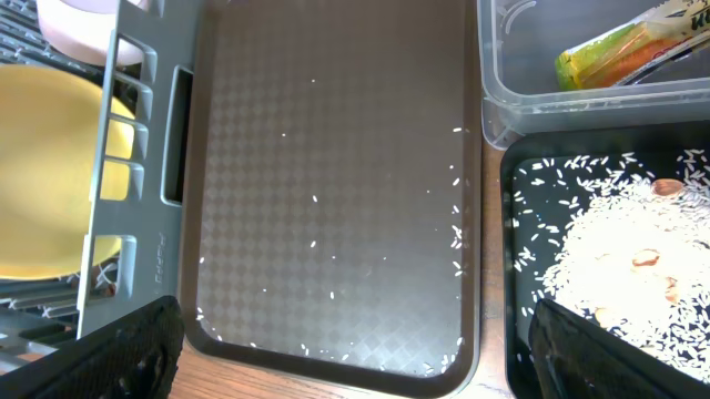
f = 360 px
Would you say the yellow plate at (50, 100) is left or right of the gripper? Looks like left.
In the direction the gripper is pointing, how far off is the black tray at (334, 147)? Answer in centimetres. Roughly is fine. The black tray at (334, 147) is 26 centimetres ahead.
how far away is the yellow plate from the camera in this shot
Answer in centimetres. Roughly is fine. About 34 centimetres from the camera.
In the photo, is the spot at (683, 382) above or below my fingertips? In the photo, the spot at (683, 382) is below the fingertips.
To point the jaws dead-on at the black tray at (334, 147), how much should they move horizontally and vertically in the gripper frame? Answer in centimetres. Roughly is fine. You'd move 2 centimetres left and 3 centimetres down.
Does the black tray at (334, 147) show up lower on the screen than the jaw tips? No.
